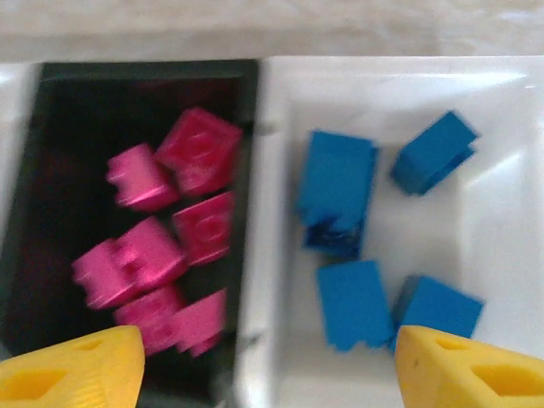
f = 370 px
Query: I'm checking: the spot at pixel (302,2) further than 10cm from the camera? Return a boolean.
Result: True
Query: Looking at this photo, what's the depth of the spot at pixel (10,18)?
Result: Approximately 29.9cm.
Query: How far is the spot at pixel (298,3) from where the picture was taken?
Result: Approximately 26.5cm.
Query: What is the depth value of the spot at pixel (177,298)?
Result: Approximately 21.6cm.
Query: Compute the norm of the vector from the spot at pixel (197,95) to the spot at pixel (302,2).
Result: Approximately 13.0cm.
Query: Based on this photo, what's the distance between the spot at pixel (10,18) and the spot at pixel (177,298)?
Result: Approximately 27.3cm.
